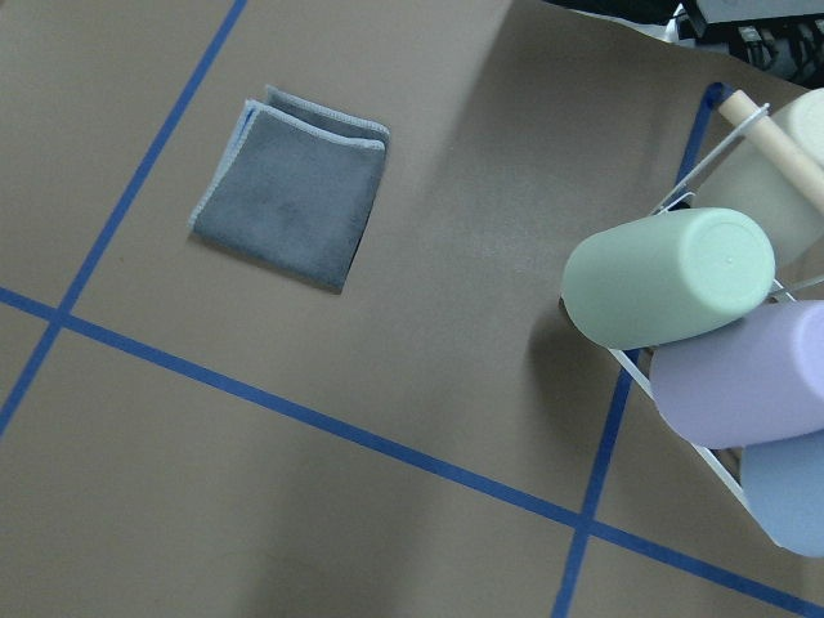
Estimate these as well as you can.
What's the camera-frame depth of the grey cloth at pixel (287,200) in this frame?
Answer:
18.0 inches, roughly.
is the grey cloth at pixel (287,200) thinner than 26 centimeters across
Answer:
Yes
